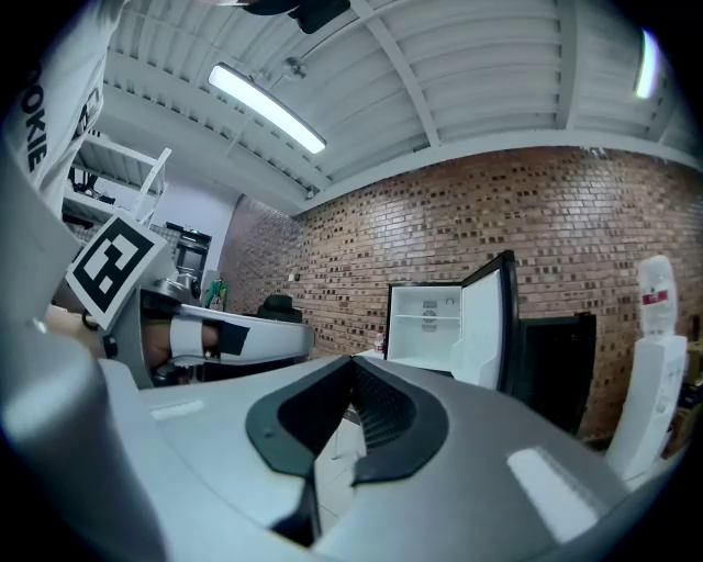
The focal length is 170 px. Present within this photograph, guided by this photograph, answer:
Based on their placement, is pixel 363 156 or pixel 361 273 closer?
pixel 361 273

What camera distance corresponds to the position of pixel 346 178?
6.734 feet

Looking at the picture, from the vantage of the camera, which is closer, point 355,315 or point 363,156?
point 355,315

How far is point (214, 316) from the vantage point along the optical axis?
0.08 metres

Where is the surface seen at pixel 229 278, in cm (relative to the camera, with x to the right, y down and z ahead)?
(-349.8, 5.3, 404.4)

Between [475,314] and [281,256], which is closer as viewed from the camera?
[475,314]

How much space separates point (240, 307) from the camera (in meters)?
3.09

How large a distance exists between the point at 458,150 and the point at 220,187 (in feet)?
22.53

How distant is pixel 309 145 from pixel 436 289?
5.344 feet

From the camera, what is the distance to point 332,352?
1519 millimetres

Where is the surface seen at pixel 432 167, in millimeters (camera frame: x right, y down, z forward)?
(767, -1052, 1331)

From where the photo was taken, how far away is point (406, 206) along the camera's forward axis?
1409 millimetres

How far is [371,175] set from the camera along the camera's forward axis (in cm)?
175.4

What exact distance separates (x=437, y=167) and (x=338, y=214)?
1.19 metres

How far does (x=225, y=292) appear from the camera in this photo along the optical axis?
151.12 inches

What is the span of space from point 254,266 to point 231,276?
5.337 ft

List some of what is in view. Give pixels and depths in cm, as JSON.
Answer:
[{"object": "fridge", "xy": [434, 324], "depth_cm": 91.3}]

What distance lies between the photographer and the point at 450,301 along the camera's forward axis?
891 millimetres
